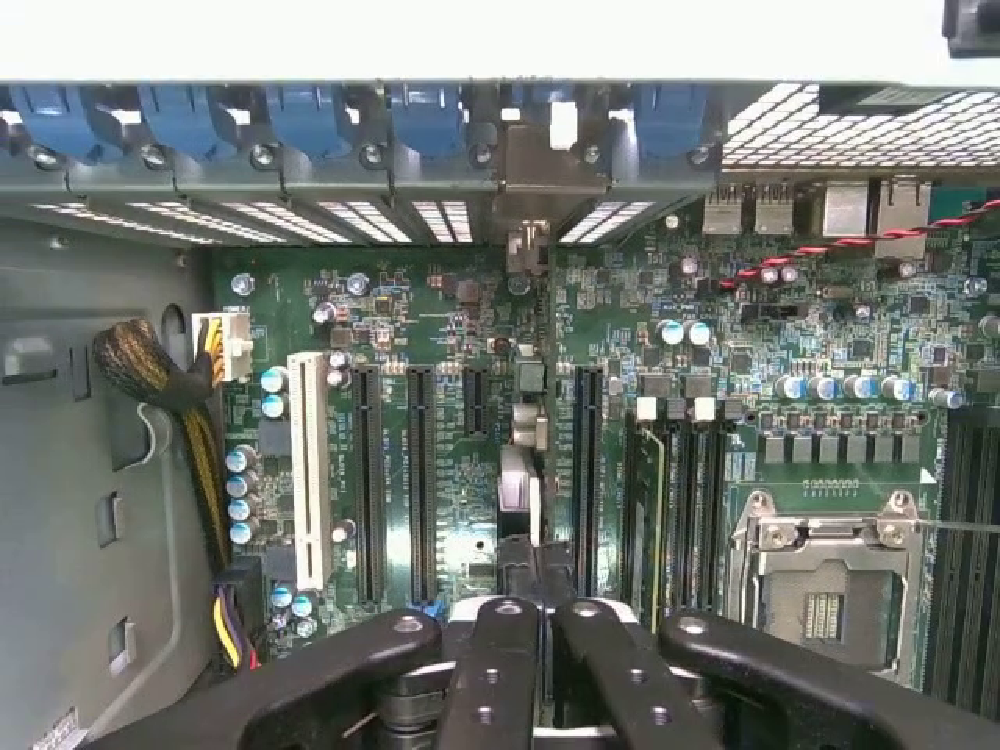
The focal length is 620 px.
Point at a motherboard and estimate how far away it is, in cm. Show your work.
Position in the image: (730, 446)
Edges: (223, 417), (947, 452)
Size in pixels = sqrt((947 - 223)**2 + (452 - 417)**2) = 725 px
True size ~ 27.4 cm
Depth = focal length * true size / size in pixels = 620 * 27.4 / 725 = 23.4 cm
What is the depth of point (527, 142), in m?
0.115
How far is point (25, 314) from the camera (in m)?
0.140
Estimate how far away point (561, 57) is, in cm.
7.3
